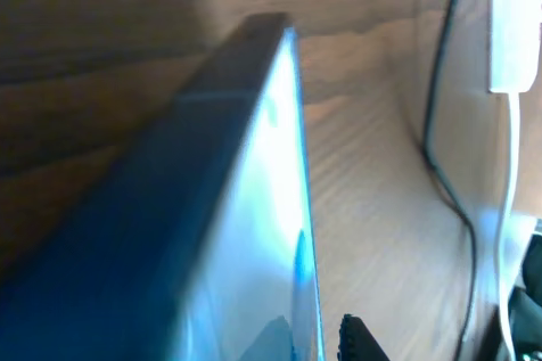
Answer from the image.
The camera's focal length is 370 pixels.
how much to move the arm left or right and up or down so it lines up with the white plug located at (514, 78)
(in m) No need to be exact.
right by 0.16 meters, then up by 0.03 meters

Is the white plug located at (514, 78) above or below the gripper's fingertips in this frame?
above

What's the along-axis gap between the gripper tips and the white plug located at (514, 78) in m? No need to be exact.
0.24 meters

